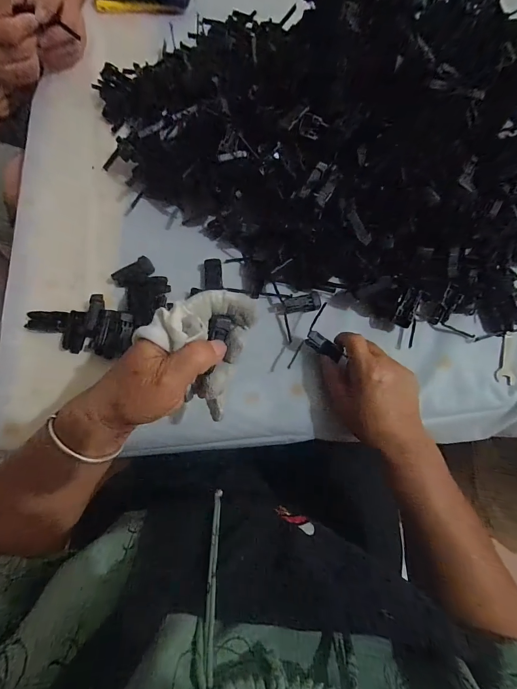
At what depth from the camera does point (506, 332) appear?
0.376 meters

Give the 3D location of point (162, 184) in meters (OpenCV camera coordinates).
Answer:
(-0.125, -0.207, 0.418)

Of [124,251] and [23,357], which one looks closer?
[23,357]

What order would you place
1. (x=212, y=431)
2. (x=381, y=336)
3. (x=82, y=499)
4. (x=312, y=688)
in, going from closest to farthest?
1. (x=312, y=688)
2. (x=82, y=499)
3. (x=212, y=431)
4. (x=381, y=336)

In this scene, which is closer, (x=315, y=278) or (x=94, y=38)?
(x=315, y=278)

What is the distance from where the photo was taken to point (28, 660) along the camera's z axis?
14.3cm

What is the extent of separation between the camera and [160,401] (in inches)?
8.51

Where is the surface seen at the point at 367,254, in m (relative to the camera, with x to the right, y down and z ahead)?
(0.123, -0.101, 0.366)

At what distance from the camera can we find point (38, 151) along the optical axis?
0.446 meters

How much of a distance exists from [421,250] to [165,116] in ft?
1.158

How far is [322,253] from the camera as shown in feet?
1.223

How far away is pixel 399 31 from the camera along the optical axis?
309 mm

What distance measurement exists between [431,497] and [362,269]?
0.242 m

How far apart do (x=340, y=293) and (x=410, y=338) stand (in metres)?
0.095

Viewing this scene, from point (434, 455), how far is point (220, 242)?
338 mm

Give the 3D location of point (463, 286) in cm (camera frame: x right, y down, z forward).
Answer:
(23.5, -6.5, 37.1)

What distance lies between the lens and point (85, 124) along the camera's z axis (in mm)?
471

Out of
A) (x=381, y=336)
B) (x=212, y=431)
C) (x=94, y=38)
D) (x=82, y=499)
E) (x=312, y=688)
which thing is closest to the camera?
(x=312, y=688)

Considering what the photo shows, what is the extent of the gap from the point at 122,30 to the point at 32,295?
481 millimetres

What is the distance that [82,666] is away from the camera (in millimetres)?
143

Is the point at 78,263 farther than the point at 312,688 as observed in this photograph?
Yes

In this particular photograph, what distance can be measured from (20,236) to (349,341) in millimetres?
414

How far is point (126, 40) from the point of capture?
52.2 cm
